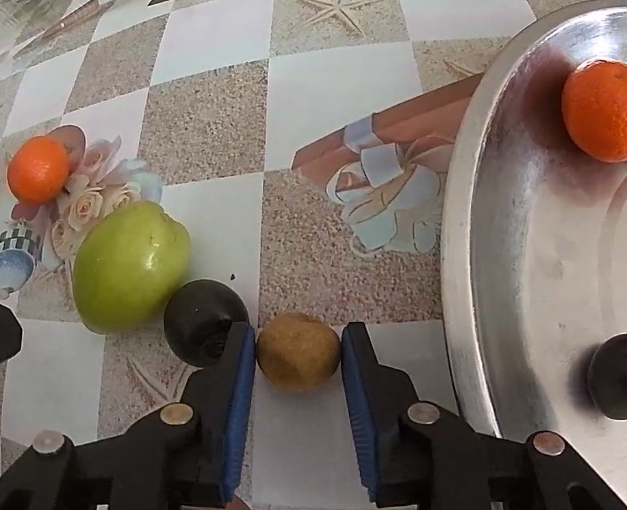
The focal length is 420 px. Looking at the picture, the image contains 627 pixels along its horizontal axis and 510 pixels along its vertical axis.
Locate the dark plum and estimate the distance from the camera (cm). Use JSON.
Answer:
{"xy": [202, 321], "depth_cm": 12.7}

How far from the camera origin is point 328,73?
0.173m

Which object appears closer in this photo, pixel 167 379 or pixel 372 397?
pixel 372 397

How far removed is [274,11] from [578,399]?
222mm

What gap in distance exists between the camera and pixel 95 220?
0.178 m

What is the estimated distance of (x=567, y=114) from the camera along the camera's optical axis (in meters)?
0.126

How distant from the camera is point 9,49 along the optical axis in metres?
0.280

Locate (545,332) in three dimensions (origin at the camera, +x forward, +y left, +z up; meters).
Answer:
(0.120, -0.076, -0.026)

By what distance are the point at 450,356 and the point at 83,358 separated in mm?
144

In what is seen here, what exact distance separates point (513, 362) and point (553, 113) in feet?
0.302

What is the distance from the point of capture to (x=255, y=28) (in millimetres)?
193

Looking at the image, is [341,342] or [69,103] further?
[69,103]

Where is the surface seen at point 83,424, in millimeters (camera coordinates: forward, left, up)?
(144, 93, -72)

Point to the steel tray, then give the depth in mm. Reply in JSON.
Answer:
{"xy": [493, 194], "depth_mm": 119}

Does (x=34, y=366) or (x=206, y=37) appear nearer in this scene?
(x=34, y=366)

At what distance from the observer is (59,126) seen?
8.23 inches

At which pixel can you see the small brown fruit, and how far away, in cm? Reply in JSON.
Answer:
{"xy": [299, 351], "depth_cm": 11.6}

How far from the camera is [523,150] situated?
5.11 inches

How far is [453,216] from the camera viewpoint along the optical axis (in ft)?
0.355

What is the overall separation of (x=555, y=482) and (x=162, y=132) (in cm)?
19.8
